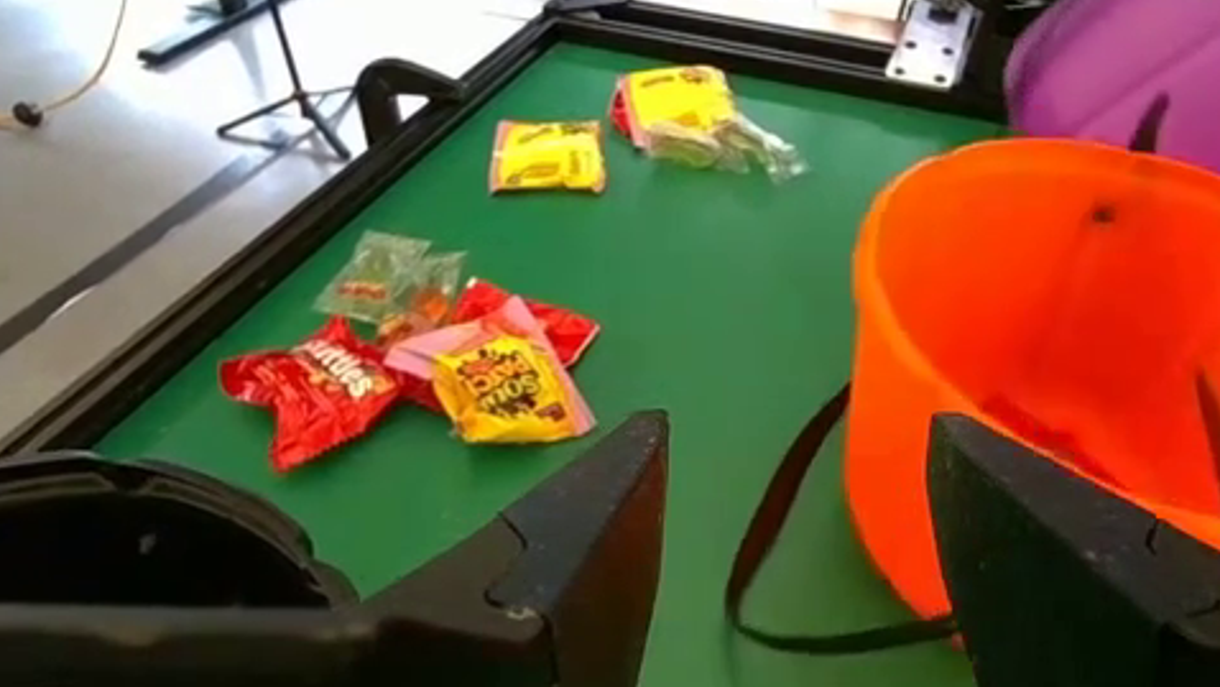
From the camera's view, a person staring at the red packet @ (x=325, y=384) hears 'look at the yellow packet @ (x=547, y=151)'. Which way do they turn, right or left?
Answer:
right
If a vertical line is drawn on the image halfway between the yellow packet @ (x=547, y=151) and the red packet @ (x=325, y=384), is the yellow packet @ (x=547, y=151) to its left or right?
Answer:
right
